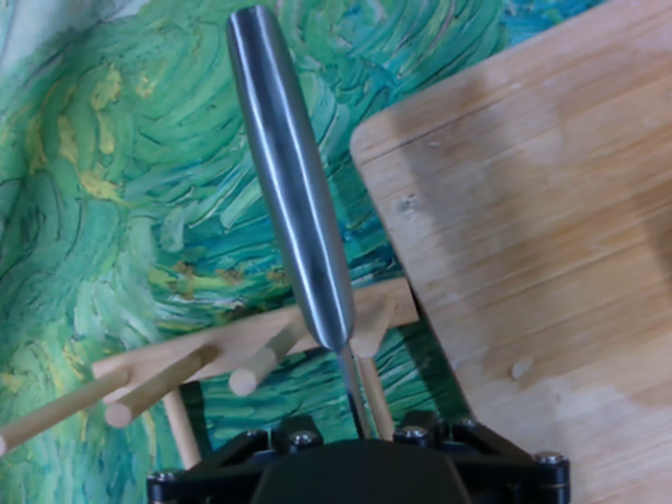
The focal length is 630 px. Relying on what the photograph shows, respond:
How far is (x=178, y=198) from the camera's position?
0.311 metres

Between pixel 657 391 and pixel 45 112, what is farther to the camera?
pixel 45 112

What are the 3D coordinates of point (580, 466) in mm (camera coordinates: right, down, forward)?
(110, 97, 280)

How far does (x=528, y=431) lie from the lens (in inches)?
11.10

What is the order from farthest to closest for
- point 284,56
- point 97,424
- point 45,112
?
point 97,424, point 45,112, point 284,56

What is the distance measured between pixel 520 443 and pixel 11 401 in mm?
253

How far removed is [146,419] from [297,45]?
197 mm

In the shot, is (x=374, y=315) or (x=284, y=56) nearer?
(x=284, y=56)

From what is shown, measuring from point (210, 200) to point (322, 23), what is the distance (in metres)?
0.098

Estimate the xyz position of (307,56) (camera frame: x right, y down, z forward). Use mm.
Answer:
(-13, -90, 295)

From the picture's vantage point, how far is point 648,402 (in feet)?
0.897

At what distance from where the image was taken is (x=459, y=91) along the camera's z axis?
27.3 cm

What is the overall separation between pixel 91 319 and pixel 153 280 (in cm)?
3.8

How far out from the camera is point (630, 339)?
0.892ft

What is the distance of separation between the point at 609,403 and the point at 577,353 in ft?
0.088

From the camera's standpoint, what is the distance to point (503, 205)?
274mm

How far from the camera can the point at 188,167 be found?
1.012 ft

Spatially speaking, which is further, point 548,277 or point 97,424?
point 97,424

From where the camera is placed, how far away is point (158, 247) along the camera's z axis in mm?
314

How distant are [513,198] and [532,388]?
0.086 m

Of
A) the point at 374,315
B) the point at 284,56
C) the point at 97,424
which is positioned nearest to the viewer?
the point at 284,56

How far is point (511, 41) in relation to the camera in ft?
0.927

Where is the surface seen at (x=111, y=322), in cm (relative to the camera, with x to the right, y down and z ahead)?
(-11.2, 3.5, 32.1)
